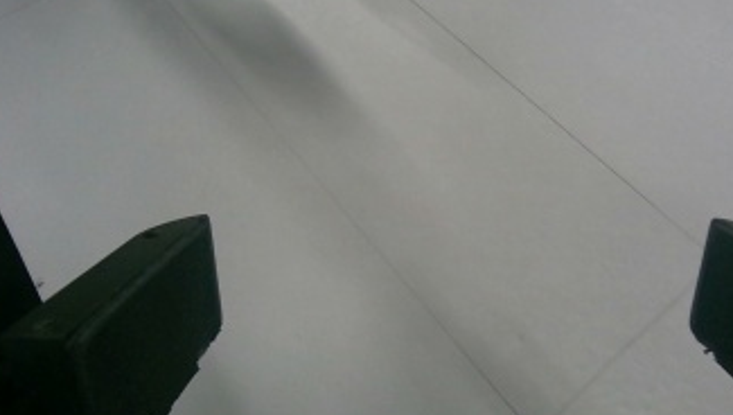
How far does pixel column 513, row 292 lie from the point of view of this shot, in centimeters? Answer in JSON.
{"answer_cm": 17.3}
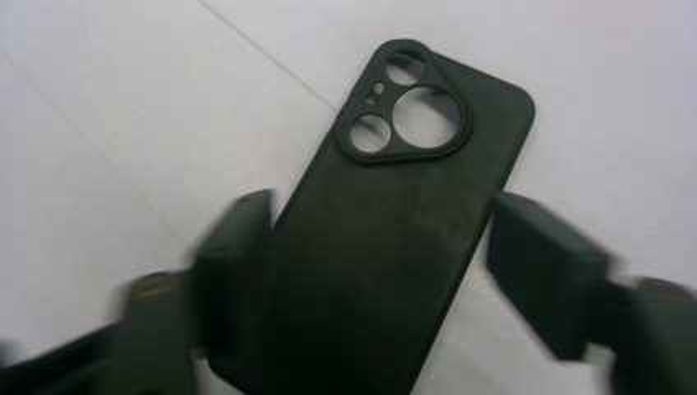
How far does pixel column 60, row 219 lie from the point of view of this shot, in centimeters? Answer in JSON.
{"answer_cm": 16.5}
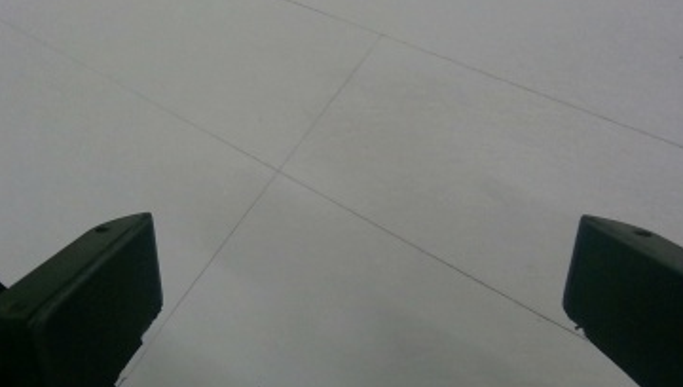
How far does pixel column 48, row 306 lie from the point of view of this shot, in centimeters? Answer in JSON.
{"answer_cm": 5.8}
